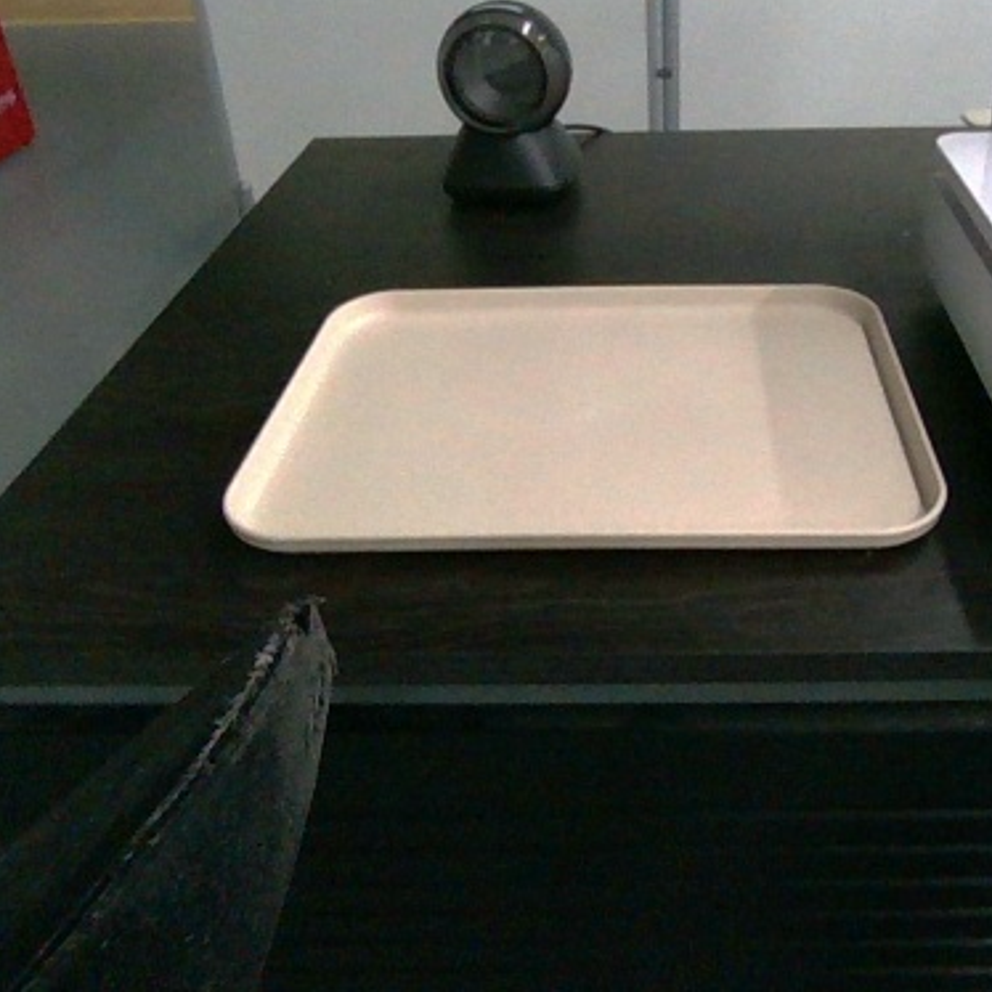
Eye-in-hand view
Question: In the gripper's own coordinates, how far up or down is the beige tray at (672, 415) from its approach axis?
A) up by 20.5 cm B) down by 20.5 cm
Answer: B)

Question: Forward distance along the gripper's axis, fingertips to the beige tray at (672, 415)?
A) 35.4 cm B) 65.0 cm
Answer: A)

